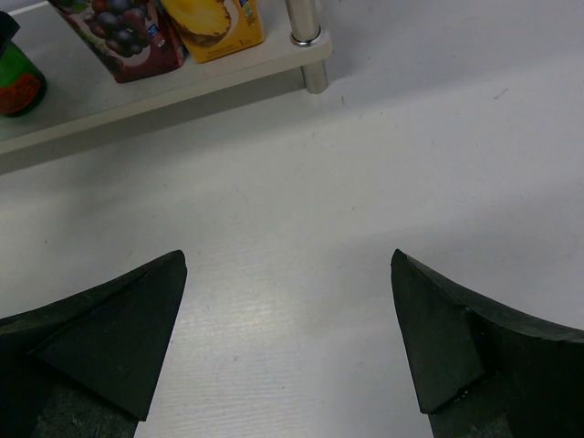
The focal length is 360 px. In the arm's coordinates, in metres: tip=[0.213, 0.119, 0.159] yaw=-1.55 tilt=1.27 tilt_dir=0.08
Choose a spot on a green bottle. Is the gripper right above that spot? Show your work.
Green bottle: pixel (23, 82)
Going straight down, the gripper lands at: (335, 312)
Offset right in the image ≈ -0.279 m
Offset up in the image ≈ 0.207 m
Image right, in the arm's axes = (cos(yaw), sin(yaw)) = (cos(-1.55), sin(-1.55)) = (0.021, -1.000)
Image up, in the arm's axes = (-sin(yaw), cos(yaw)) = (1.000, 0.021)
Move = offset right × image right + offset up × image up = -0.279 × (0.021, -1.000) + 0.207 × (1.000, 0.021) = (0.201, 0.283) m
Target = tip + move = (0.213, 0.119) + (0.201, 0.283) = (0.414, 0.402) m
Length of the move = √(0.201² + 0.283²) = 0.347 m
Lined up (within 0.02 m)? 0.347 ≥ 0.02, so no
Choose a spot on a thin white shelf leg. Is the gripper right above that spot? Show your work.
Thin white shelf leg: pixel (305, 40)
Going straight down, the gripper lands at: (335, 312)
Offset right in the image ≈ -0.010 m
Offset up in the image ≈ 0.228 m
Image right, in the arm's axes = (cos(yaw), sin(yaw)) = (cos(-1.55), sin(-1.55)) = (0.021, -1.000)
Image up, in the arm's axes = (-sin(yaw), cos(yaw)) = (1.000, 0.021)
Move = offset right × image right + offset up × image up = -0.010 × (0.021, -1.000) + 0.228 × (1.000, 0.021) = (0.228, 0.015) m
Target = tip + move = (0.213, 0.119) + (0.228, 0.015) = (0.441, 0.134) m
Length of the move = √(0.228² + 0.015²) = 0.228 m
Lined up (within 0.02 m)? 0.228 ≥ 0.02, so no
